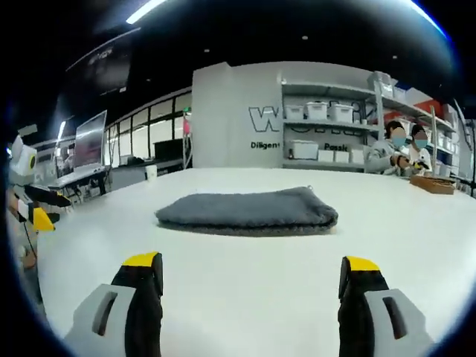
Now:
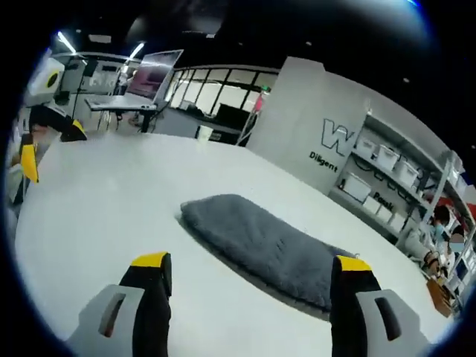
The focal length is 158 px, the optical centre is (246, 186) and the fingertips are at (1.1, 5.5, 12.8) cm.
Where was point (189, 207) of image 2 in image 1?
[160, 210]
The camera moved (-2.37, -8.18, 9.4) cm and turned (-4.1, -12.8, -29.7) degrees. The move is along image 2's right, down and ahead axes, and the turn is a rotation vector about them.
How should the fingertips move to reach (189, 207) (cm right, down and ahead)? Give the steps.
Match in image 1: (160, 210)
Lens distortion: too large to triangulate
Depth: about 24.0 cm
Right of the camera: about -9.2 cm
Down from the camera: about 3.4 cm
From the fingertips = (right, down, depth) - fingertips = (-9.2, 3.4, 24.0) - (1.1, 5.5, 12.8) = (-10.3, -2.1, 11.2) cm
Between the fingers? no
